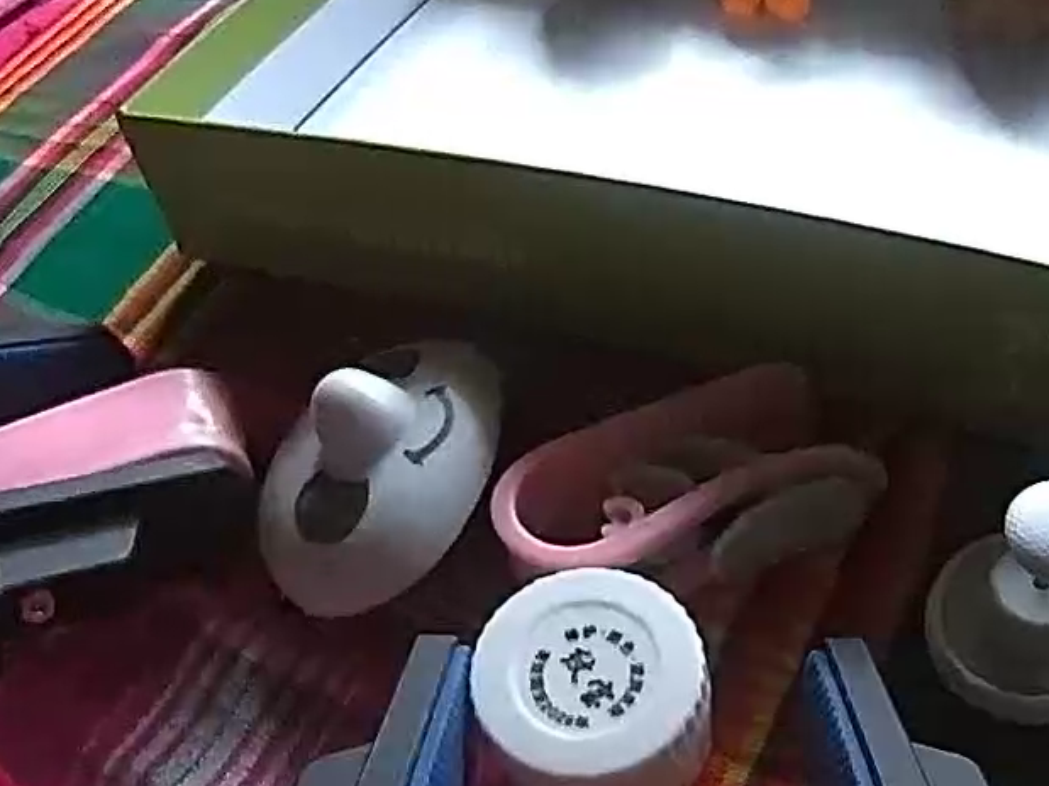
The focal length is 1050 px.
To move the view from the white face-printed dome seen at (x=385, y=471) over to the white round-capped bottle seen at (x=588, y=700), should the camera pan left or right?
right
One person says the white face-printed dome seen at (x=385, y=471) is left of the grey knob seen at (x=1037, y=598) in the camera view; another says right. Which word did the correct person use: right or left?
left
If the photo were read like a map with north at the top, which of the white face-printed dome seen at (x=385, y=471) or the white round-capped bottle seen at (x=588, y=700) would be further south?
the white round-capped bottle
If the items were listed from top to bottom as they appear in the image, would the white round-capped bottle seen at (x=588, y=700) come after the white face-printed dome seen at (x=385, y=471)?
yes
